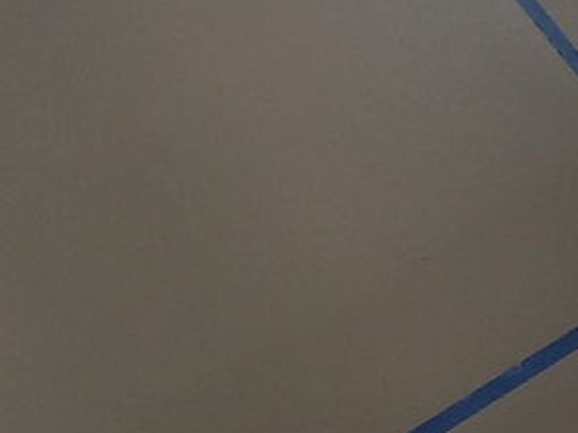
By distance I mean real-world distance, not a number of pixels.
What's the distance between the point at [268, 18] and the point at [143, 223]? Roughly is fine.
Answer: About 15 cm.
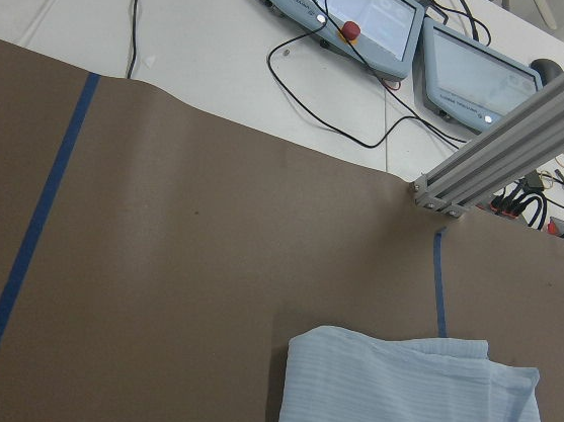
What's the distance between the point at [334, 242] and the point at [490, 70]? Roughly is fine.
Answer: About 63 cm.
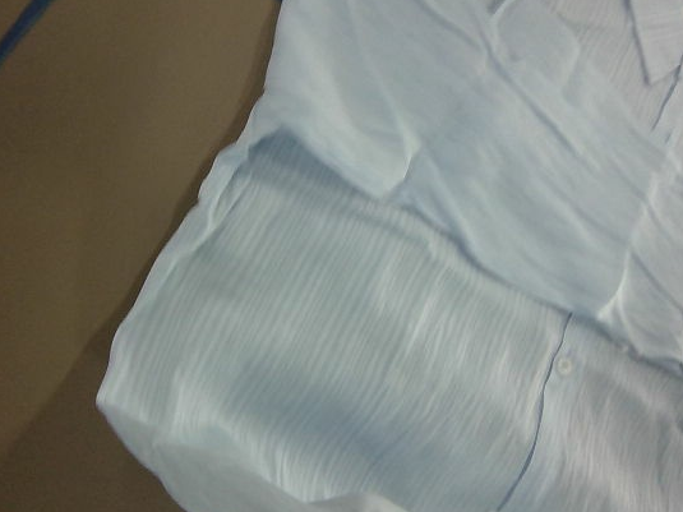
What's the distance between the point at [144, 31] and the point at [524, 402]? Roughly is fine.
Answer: About 33 cm.
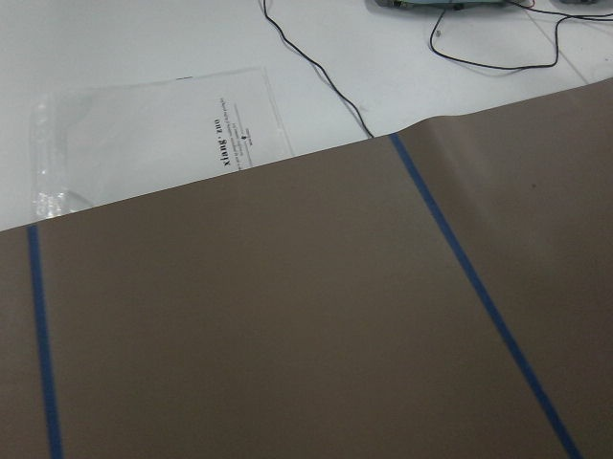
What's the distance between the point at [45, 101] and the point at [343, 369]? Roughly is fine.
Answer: About 59 cm.
